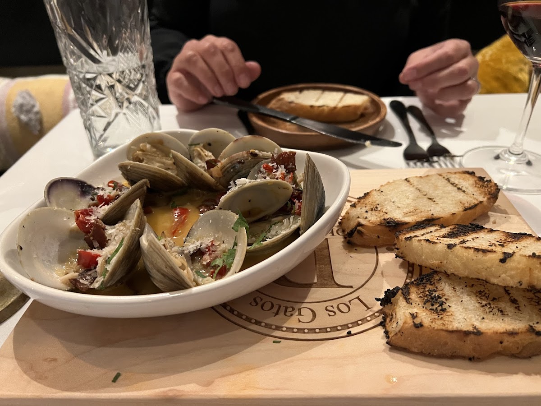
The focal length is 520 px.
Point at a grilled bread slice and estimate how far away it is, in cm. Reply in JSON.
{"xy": [417, 205], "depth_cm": 42.3}
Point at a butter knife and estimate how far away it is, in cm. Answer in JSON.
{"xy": [308, 123], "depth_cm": 55.1}
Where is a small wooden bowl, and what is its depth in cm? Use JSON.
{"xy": [307, 135], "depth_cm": 53.3}
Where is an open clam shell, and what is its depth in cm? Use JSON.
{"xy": [64, 242], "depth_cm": 35.4}
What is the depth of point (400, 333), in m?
0.321
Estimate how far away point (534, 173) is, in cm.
50.4
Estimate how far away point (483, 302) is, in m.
0.335
